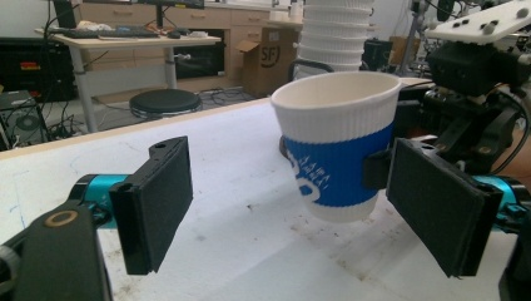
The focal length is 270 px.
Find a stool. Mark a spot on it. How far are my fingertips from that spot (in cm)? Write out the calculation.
Where the fingertips would meet: at (288, 168), depth ~ 11.4 cm
Stool: at (157, 103), depth ~ 118.7 cm
Forward = object depth - fingertip depth = 118.7 - 11.4 = 107.3 cm
Right of the fingertips ~ -48.5 cm
Down from the fingertips ~ -21.2 cm
Total distance = sqrt(forward**2 + right**2 + down**2) = sqrt(107.3**2 + (-48.5)**2 + (-21.2)**2) = 119.6 cm
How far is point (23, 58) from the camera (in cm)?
207.9
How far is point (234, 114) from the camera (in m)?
0.51
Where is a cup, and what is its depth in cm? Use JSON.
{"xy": [335, 107], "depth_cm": 14.8}
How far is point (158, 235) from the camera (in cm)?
7.6
